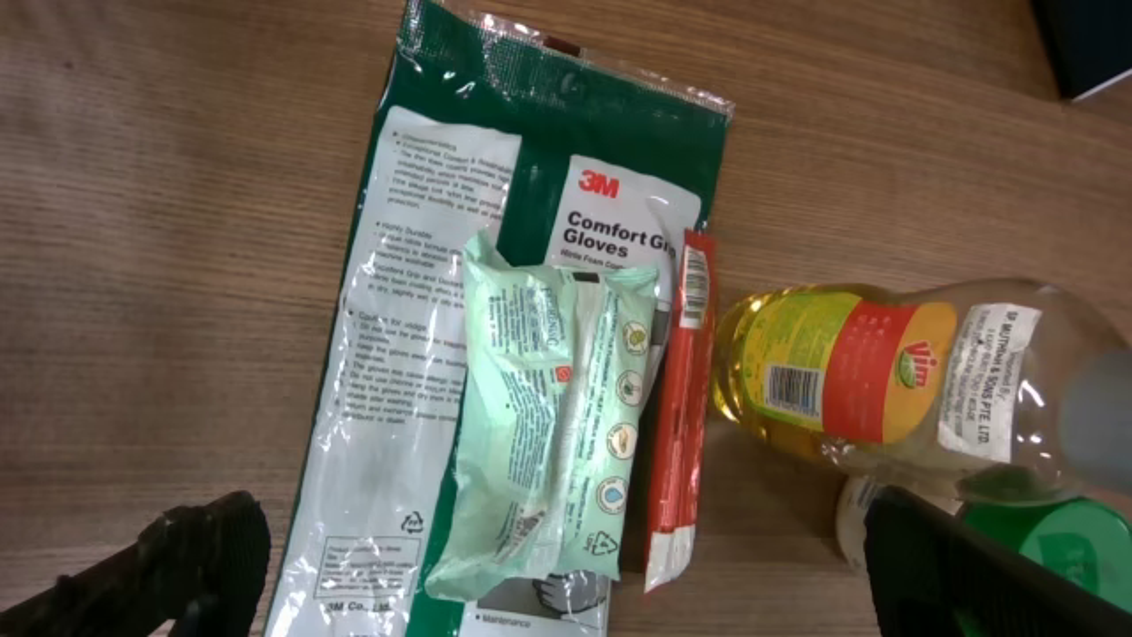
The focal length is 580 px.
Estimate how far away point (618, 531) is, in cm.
19.7
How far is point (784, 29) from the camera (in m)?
0.262
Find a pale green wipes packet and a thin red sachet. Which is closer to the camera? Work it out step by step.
Pale green wipes packet: at (538, 425), depth ≈ 19.1 cm
Thin red sachet: at (674, 425), depth ≈ 23.1 cm
Depths: 19.1 < 23.1
Closer to the camera: pale green wipes packet
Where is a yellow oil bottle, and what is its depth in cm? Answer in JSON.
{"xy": [869, 383], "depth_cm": 16.4}
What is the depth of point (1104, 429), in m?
0.129
